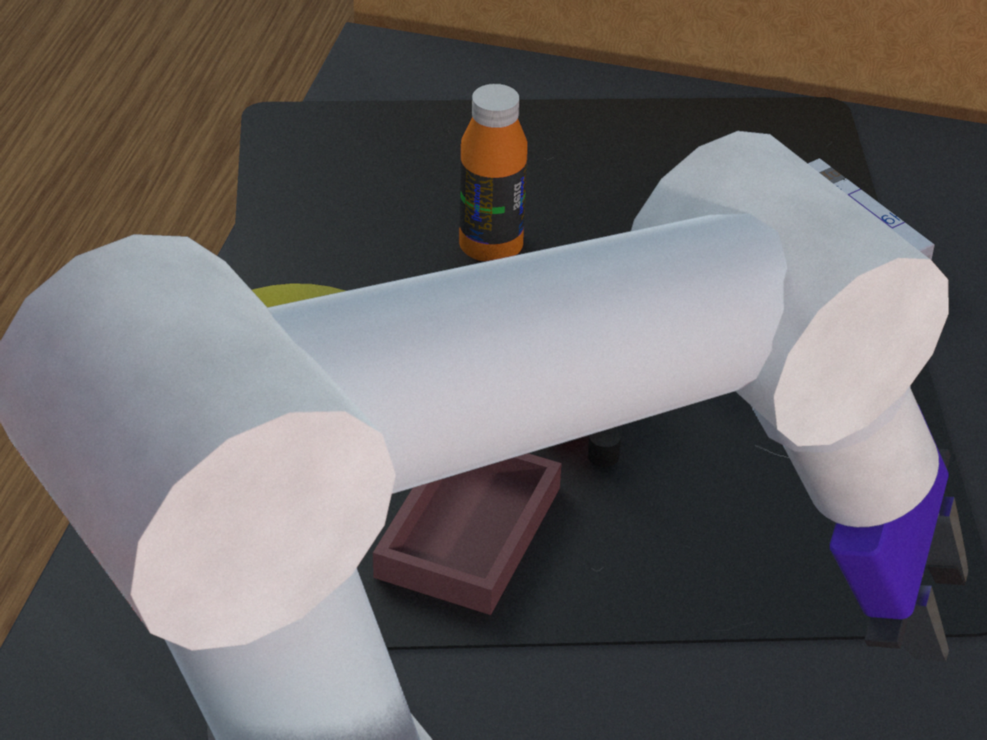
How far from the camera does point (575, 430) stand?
79.6cm

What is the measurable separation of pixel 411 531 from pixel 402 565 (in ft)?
0.143

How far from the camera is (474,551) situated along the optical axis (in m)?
1.254

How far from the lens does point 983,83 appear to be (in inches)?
64.55

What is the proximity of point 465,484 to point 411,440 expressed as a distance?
1.874 ft

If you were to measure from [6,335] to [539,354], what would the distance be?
0.605 feet

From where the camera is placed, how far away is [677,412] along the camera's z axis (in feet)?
4.435

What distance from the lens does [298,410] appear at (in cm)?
64.9

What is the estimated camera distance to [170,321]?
2.215 feet

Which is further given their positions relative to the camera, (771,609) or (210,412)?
(771,609)

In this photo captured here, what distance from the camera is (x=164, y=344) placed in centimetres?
66.8

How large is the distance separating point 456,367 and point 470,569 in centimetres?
52.0

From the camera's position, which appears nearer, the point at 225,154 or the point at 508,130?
the point at 508,130

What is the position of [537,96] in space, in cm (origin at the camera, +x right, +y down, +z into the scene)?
(3.2, -20.2, 160.8)

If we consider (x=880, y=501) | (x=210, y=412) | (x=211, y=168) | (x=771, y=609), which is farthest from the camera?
(x=211, y=168)

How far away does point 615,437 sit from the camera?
1.309m

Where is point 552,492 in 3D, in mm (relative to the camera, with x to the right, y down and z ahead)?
(35, 72, 1283)

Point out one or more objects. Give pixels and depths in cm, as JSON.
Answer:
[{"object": "tray", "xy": [468, 531], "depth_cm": 126.6}]
